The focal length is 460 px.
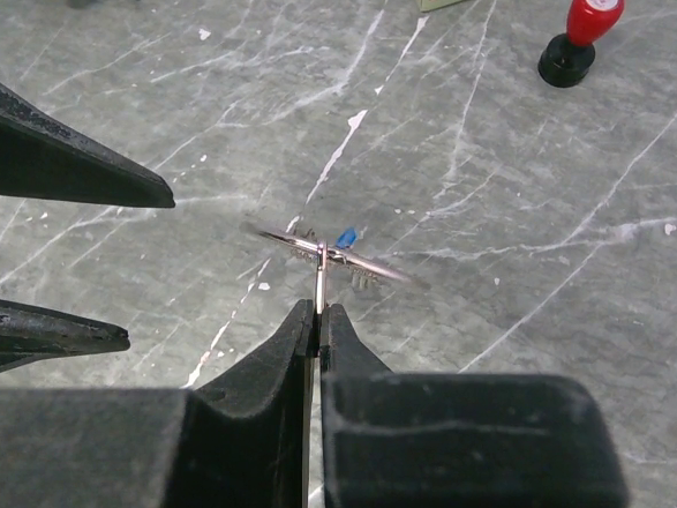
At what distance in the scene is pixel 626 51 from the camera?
15.63 inches

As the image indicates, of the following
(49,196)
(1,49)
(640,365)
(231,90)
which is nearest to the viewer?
(49,196)

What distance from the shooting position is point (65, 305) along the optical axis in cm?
36.0

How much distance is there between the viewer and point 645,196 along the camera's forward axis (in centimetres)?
35.5

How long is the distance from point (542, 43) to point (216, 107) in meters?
0.299

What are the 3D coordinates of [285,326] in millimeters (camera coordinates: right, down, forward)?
(-14, 20, 123)

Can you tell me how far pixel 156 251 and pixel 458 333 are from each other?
0.810ft

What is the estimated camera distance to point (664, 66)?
0.390 metres

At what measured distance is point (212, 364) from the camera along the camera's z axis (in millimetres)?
338

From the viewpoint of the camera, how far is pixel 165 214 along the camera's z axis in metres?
0.379

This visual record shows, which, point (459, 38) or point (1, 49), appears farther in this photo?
point (1, 49)

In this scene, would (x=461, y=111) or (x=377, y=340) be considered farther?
(x=461, y=111)

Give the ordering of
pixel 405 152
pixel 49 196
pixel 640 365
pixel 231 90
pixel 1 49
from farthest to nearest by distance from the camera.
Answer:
pixel 1 49, pixel 231 90, pixel 405 152, pixel 640 365, pixel 49 196

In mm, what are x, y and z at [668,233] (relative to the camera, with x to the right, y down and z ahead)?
(253, -15, 344)

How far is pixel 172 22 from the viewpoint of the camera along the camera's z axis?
0.441 metres

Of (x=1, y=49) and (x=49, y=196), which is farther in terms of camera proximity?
(x=1, y=49)

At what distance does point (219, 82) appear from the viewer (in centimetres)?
41.6

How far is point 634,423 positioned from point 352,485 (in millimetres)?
350

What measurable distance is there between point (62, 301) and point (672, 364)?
461 mm

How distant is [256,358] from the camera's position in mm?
97

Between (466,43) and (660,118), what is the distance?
6.89 inches

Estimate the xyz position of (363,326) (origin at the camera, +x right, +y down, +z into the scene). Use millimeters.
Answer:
(19, 54, 339)

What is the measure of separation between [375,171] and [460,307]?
130mm
